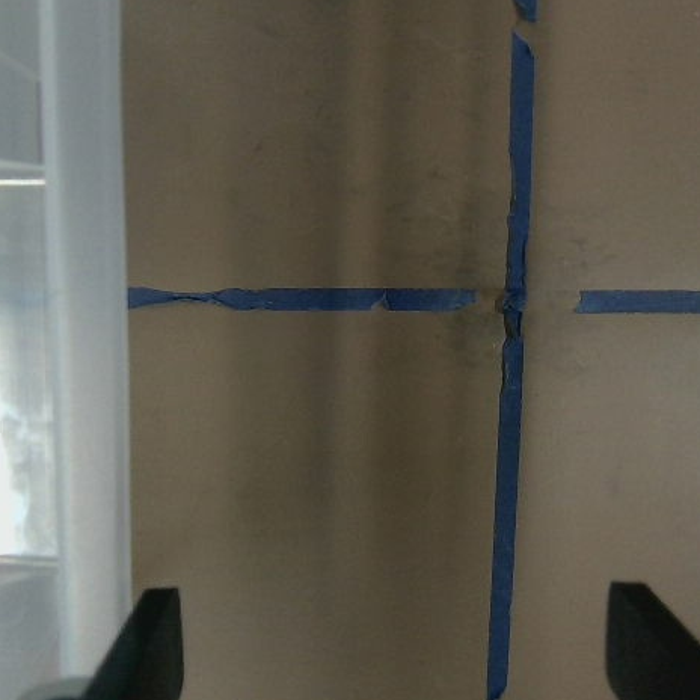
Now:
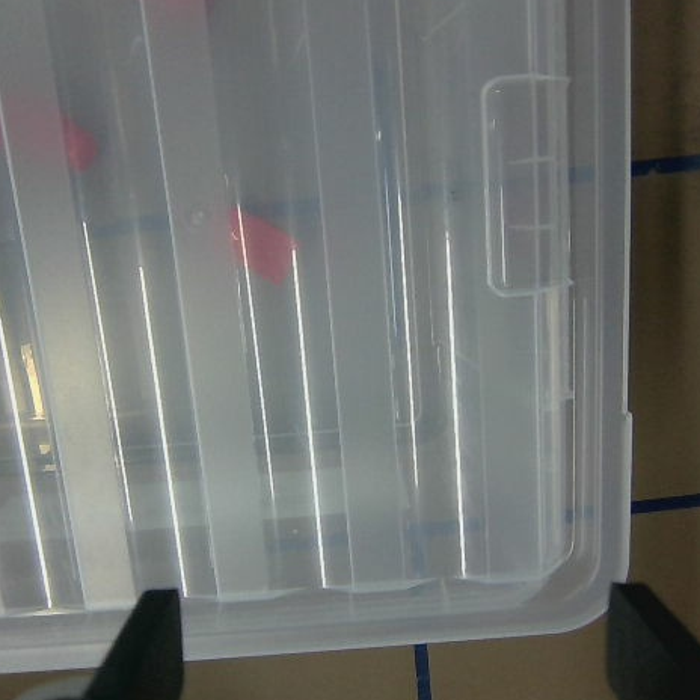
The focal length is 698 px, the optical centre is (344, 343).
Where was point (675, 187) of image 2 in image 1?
[407, 333]
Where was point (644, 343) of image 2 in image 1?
[357, 548]
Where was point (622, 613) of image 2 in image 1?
on the gripper
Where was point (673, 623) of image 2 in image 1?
on the gripper
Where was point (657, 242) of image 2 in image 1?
[379, 406]
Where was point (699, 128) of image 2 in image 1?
[446, 253]
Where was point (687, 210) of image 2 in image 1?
[425, 367]
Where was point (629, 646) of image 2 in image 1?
on the gripper
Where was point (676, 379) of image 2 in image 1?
[402, 605]
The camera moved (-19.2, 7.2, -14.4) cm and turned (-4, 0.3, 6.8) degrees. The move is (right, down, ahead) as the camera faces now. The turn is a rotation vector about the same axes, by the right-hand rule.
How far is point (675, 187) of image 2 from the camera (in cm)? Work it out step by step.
In image 1: (407, 333)
Lens distortion: small
Corrected for the turn = (407, 333) rotated by (4, -0.3, -6.8) degrees = (399, 277)
Shift in x = 399 - 675 = -276 px
Pixels from centre = 399 - 344 = 55 px
Depth = (focal length * move right - pixels from centre * move ahead) / shift = (698 * (-19.2) - 55 * (-14.4)) / (-276) = (-13401.6 - (-792)) / (-276) = -12609.6 / (-276) = 45.7 cm
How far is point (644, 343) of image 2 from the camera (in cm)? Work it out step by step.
In image 1: (357, 548)
Lens distortion: small
Corrected for the turn = (357, 548) rotated by (4, -0.3, -6.8) degrees = (374, 493)
Shift in x = 374 - 644 = -270 px
Pixels from centre = 374 - 344 = 30 px
Depth = (focal length * move right - pixels from centre * move ahead) / shift = (698 * (-19.2) - 30 * (-14.4)) / (-270) = (-13401.6 - (-432)) / (-270) = -12969.6 / (-270) = 48.0 cm
